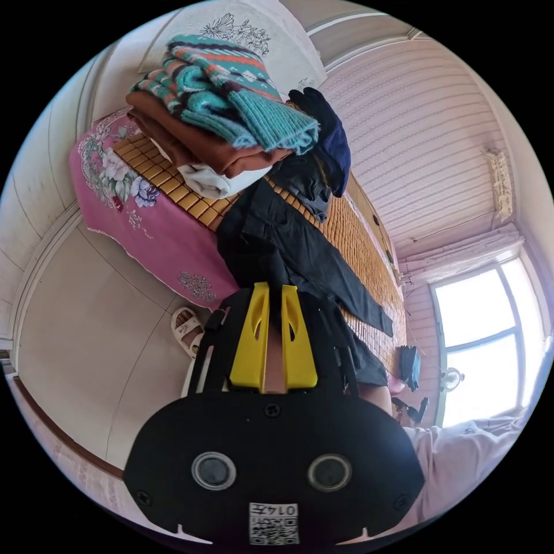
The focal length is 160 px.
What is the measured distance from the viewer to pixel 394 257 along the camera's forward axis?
6.020ft

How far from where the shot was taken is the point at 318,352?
0.237 feet

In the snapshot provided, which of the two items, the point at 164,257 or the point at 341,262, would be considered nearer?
the point at 164,257

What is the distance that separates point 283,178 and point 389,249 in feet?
6.233

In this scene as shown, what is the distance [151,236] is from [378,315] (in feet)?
3.214

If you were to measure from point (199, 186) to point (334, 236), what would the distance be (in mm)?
524

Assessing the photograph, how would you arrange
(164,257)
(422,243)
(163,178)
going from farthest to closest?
1. (422,243)
2. (164,257)
3. (163,178)

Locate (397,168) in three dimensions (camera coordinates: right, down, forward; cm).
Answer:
(147.2, -141.1, 138.7)

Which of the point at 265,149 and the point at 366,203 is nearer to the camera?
the point at 265,149

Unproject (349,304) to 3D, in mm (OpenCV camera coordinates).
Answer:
(239, 76, 518)

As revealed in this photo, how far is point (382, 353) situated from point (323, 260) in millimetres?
668

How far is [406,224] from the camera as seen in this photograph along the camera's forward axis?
1.886 meters

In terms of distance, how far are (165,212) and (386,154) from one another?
7.624 ft

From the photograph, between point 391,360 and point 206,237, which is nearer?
point 206,237

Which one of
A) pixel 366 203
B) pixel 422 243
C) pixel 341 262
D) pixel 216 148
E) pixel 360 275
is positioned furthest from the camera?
pixel 422 243

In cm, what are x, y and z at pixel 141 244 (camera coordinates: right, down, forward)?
(-34.0, -9.4, 31.0)

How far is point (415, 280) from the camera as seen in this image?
78.36 inches

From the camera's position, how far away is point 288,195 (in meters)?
0.467

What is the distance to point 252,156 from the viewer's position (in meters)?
0.188

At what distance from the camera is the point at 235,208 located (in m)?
0.314

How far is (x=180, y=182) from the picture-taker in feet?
0.821

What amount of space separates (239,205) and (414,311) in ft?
8.648

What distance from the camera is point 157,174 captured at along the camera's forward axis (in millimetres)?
217
